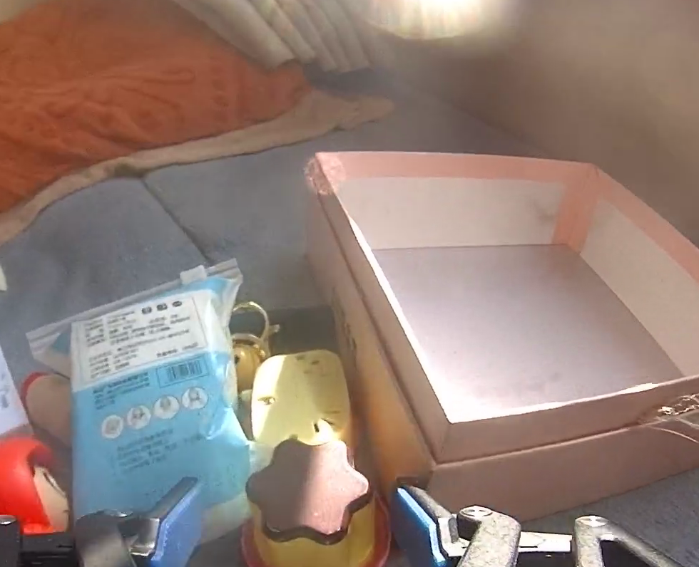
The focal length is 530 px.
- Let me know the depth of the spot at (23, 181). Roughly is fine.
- 38cm
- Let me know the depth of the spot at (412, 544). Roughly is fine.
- 10cm
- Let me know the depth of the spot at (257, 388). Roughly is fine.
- 21cm
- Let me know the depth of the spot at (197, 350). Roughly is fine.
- 19cm
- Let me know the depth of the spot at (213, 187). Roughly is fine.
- 40cm
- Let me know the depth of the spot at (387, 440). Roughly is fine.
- 18cm
